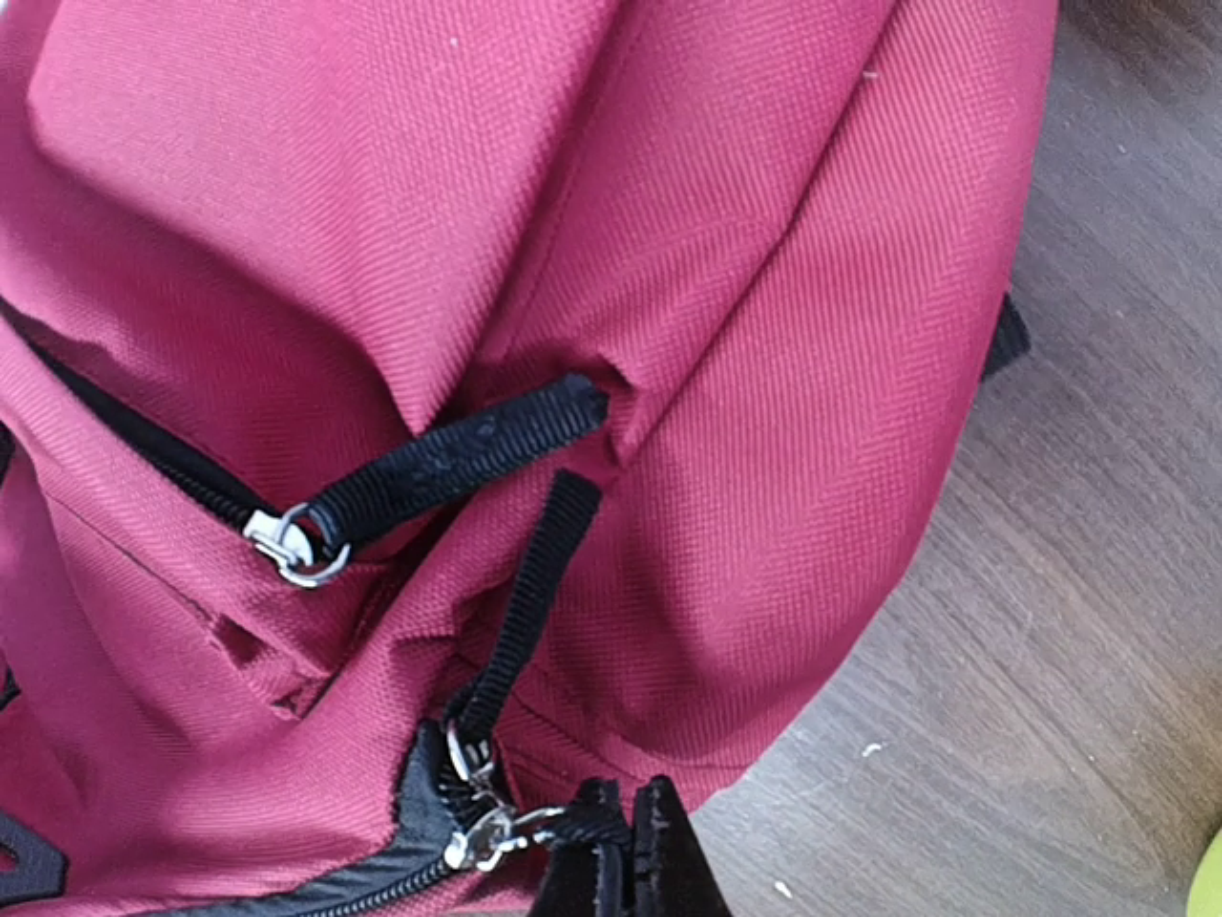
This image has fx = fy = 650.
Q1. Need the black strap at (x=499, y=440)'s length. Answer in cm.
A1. 5.6 cm

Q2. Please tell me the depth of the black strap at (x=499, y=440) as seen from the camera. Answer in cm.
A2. 11.4 cm

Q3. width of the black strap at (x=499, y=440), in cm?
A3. 1.2 cm

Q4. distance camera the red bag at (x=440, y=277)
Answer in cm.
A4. 11.0 cm

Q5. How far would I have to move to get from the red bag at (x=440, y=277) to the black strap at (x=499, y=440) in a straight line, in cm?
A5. 3.1 cm

